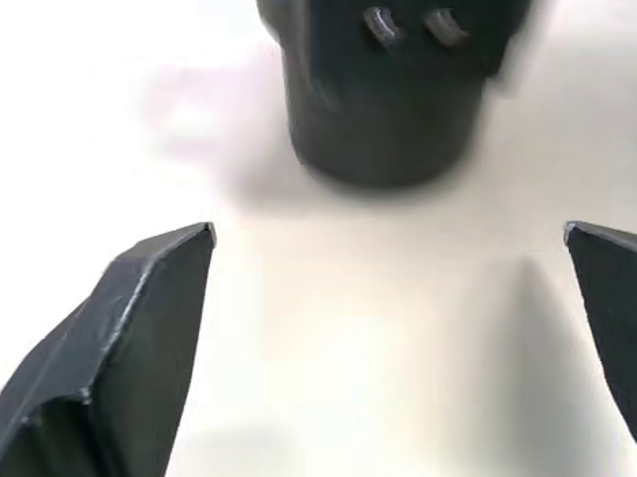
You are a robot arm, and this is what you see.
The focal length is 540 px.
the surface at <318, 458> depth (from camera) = 0.09 m
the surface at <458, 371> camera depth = 0.10 m
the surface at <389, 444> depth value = 0.09 m
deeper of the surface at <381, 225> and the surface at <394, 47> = the surface at <381, 225>
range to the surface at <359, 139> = 0.11 m
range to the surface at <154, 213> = 0.12 m
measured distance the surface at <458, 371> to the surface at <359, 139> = 0.05 m
